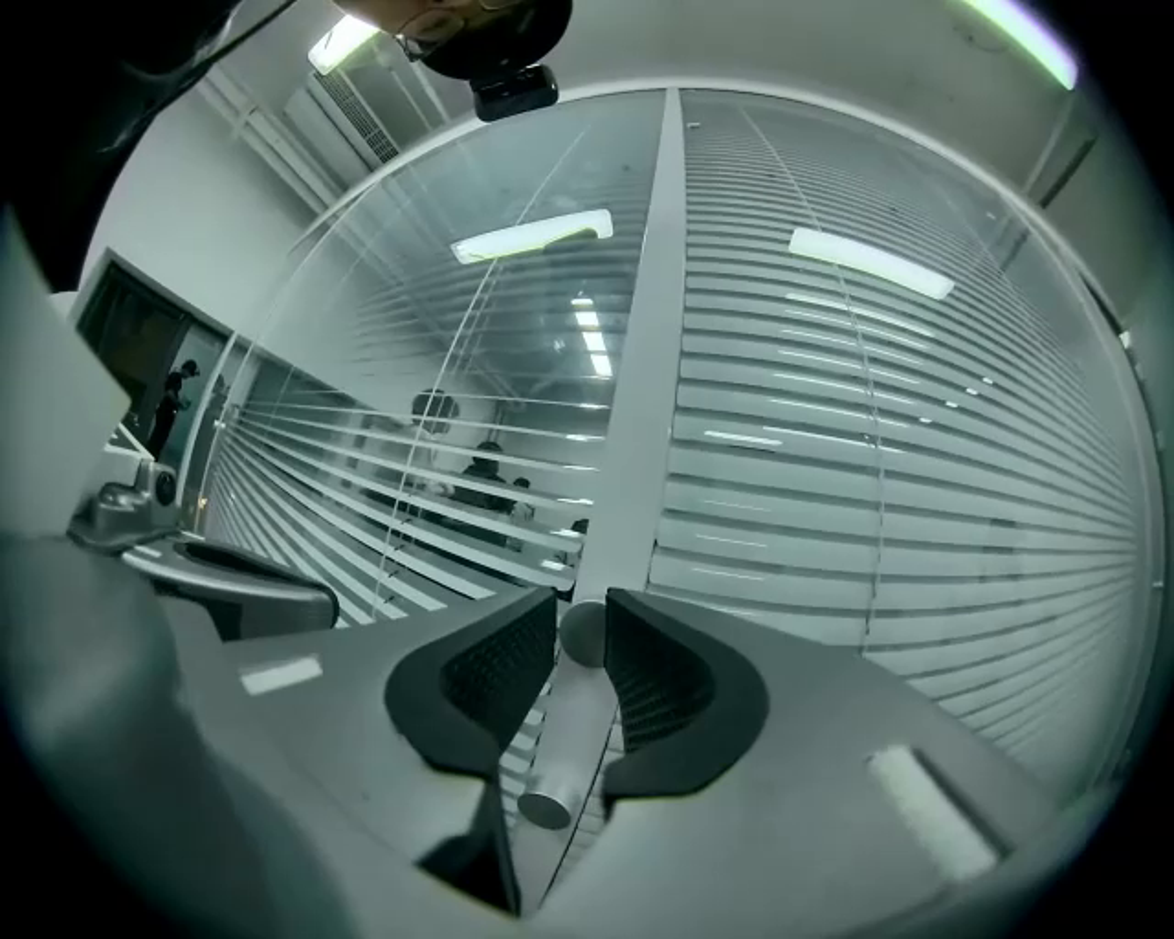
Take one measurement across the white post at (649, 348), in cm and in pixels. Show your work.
Physical size ≈ 3.4 cm
Edges: (623, 344), (678, 354)
Size in the image = √((678 - 623)² + (354 - 344)²) = 56 px
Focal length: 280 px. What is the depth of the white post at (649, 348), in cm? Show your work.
Depth = focal length · physical size / size in the image = 280 · 3.4 / 56 = 17.0 cm
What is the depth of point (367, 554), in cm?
20.9
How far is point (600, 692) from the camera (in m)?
0.12
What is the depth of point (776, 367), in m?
0.15
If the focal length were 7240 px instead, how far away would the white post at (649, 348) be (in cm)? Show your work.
Depth = focal length · physical size / size in the image = 7240 · 3.4 / 56 = 439.6 cm
